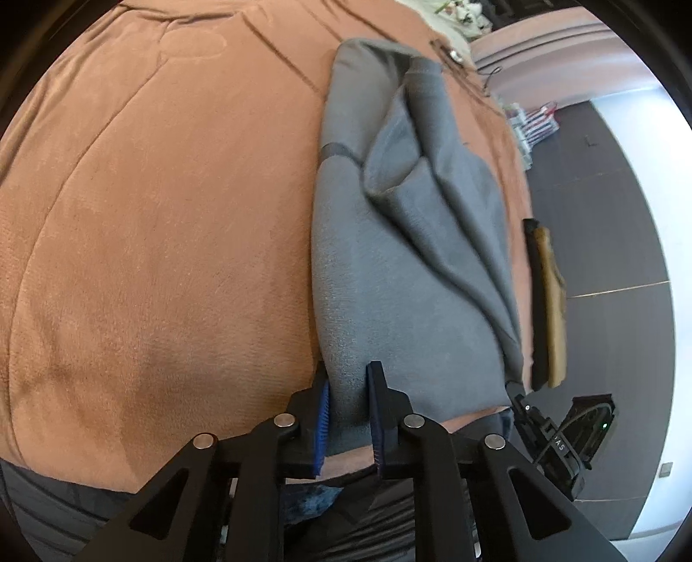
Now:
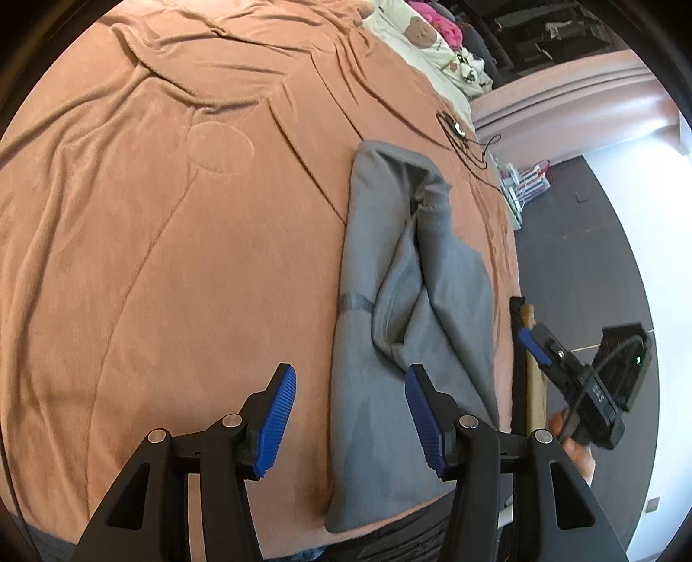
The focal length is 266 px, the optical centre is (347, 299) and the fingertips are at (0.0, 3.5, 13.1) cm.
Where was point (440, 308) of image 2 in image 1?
[444, 180]
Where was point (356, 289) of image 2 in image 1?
[340, 141]
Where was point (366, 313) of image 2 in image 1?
[354, 165]
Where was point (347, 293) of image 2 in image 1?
[329, 144]
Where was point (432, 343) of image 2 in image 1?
[438, 213]
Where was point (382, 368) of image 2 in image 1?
[376, 222]
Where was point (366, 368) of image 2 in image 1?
[355, 217]
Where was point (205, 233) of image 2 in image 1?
[170, 99]
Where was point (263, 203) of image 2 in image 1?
[233, 76]
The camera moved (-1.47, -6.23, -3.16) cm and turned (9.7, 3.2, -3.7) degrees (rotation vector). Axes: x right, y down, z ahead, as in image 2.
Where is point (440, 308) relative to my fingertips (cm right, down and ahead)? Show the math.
Match in image 1: (444, 180)
Lens distortion: too large to triangulate
Depth by eye ~ 22.0 cm
Right of the camera ~ 8.0 cm
Down from the camera ~ 0.8 cm
Offset = (right, down, depth) - fingertips = (8.0, 0.8, 22.0) - (0.0, 3.5, 13.1) = (8.0, -2.7, 8.9) cm
Would closing now pinch that exact spot? no
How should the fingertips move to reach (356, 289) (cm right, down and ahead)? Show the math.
Match in image 1: (340, 141)
Lens distortion: too large to triangulate
Depth by eye ~ 18.5 cm
Right of the camera = (x - centre x) * depth / focal length = (356 - 347) * 18.5 / 266 = 0.6 cm
Down from the camera = (y - centre y) * depth / focal length = (289 - 299) * 18.5 / 266 = -0.7 cm
Offset = (right, down, depth) - fingertips = (0.6, -0.7, 18.5) - (0.0, 3.5, 13.1) = (0.6, -4.2, 5.4) cm
Would closing now pinch that exact spot? no
